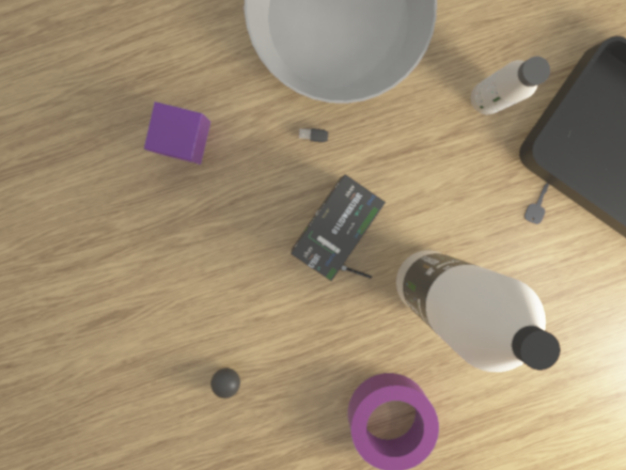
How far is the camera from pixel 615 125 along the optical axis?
25.92 inches

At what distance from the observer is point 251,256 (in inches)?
25.91

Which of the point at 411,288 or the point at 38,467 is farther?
the point at 38,467

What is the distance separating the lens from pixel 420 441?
2.080 feet

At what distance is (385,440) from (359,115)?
0.450 metres

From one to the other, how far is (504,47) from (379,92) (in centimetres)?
19.6

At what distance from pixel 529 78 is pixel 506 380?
0.409 meters

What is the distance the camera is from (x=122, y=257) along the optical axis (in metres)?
0.653

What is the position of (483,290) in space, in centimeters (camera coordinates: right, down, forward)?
(14.9, 4.8, 42.2)

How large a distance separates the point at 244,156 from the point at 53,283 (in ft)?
1.013

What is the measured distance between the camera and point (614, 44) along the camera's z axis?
24.73 inches

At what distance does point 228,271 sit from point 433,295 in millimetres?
290

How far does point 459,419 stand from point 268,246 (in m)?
0.363

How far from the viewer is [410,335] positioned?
0.672m

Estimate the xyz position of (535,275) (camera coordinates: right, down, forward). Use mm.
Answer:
(310, 56, 672)

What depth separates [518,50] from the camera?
25.61 inches

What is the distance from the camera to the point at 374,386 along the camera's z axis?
2.103 ft

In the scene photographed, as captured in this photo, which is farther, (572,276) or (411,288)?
(572,276)

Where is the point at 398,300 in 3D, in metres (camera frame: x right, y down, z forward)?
(0.119, 0.091, 0.668)

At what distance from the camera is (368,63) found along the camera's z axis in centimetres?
64.2
